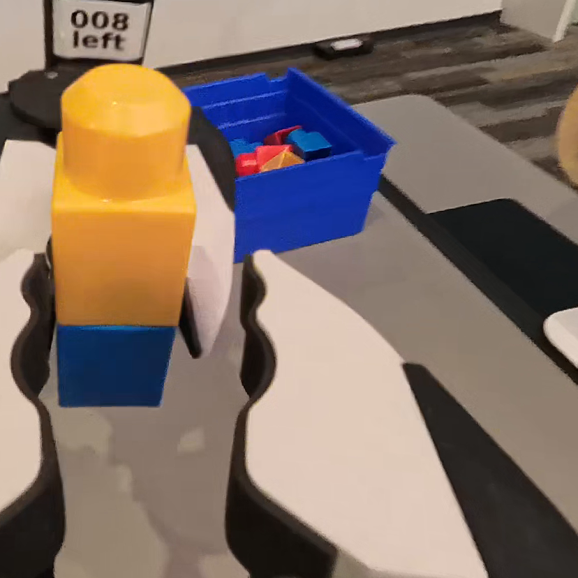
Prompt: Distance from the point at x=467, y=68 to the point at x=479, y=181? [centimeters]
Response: roughly 255cm

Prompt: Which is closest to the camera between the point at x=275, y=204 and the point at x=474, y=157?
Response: That would be the point at x=275, y=204.

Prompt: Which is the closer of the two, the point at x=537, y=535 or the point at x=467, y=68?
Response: Looks like the point at x=537, y=535.

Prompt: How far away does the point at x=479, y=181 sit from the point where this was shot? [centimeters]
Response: Approximately 69cm.

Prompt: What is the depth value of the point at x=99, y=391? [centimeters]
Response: The depth is 16cm.

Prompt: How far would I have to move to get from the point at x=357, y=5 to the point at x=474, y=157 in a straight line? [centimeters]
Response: It's about 273cm.

